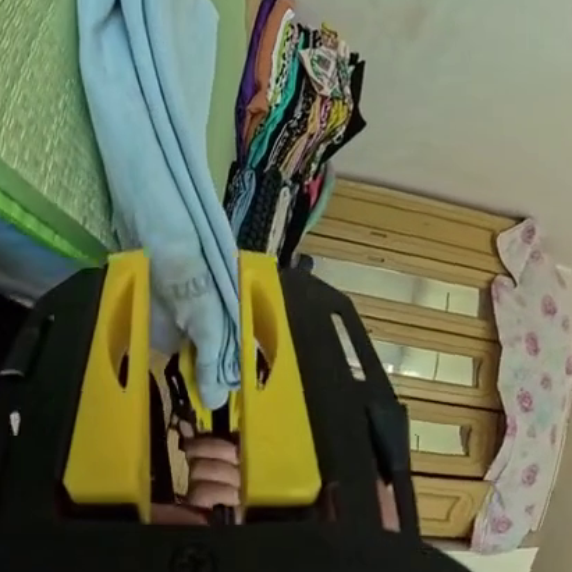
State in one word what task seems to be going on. Folding
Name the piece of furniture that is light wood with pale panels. A cabinet
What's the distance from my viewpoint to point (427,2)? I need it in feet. 4 ft
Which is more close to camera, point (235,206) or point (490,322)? point (235,206)
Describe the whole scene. A gripper with yellow jaws holds a light blue piece of fabric over a green woven surface, with part of a hand visible behind the jaws. Beyond it is a stack of colorful folded fabrics next to a pale wall. A wooden cabinet with a pink-flowered cloth on it appears turned sideways in the view.
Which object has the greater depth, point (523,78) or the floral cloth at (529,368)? the floral cloth at (529,368)
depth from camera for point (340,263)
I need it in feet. 8 ft
